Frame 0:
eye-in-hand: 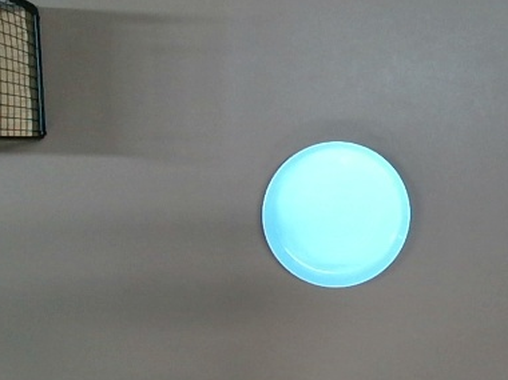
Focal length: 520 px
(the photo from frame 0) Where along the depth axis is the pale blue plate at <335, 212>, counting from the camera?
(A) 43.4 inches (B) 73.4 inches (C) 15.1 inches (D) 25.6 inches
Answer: D
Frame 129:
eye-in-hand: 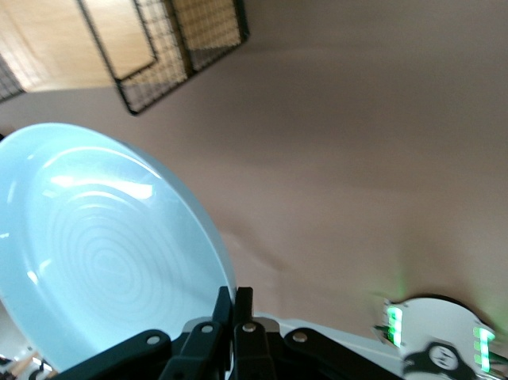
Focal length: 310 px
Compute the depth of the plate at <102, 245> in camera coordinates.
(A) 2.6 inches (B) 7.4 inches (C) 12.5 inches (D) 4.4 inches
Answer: B
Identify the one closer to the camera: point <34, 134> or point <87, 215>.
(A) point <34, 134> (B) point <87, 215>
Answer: A
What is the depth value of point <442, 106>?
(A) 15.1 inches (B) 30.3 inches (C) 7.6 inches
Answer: A
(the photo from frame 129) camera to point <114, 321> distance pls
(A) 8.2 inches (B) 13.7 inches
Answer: A
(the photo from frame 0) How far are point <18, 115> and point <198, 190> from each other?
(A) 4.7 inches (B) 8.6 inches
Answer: B
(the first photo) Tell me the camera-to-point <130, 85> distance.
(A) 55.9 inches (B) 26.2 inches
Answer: B
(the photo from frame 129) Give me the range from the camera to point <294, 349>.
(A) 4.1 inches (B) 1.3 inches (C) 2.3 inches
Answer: A
